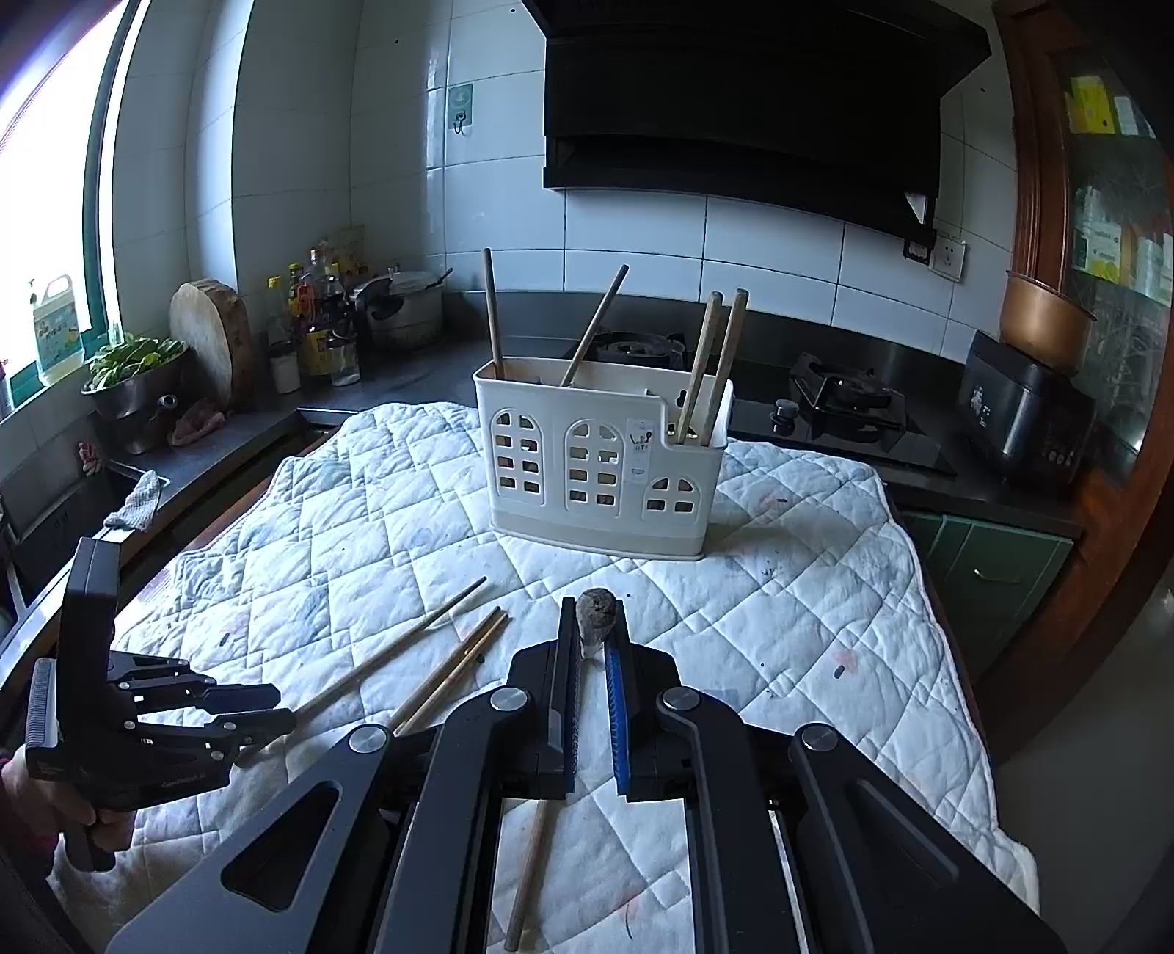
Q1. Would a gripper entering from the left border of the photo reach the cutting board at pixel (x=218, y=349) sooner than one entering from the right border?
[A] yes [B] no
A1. A

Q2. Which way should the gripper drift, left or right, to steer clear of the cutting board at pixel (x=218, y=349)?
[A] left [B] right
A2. B

